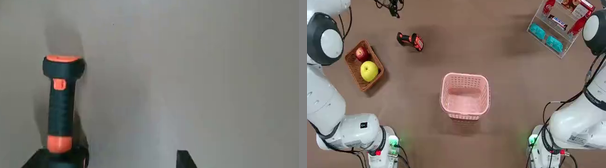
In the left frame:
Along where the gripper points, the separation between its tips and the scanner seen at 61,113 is 0.117 metres.
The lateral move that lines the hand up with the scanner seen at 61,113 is 0.076 metres to the left.
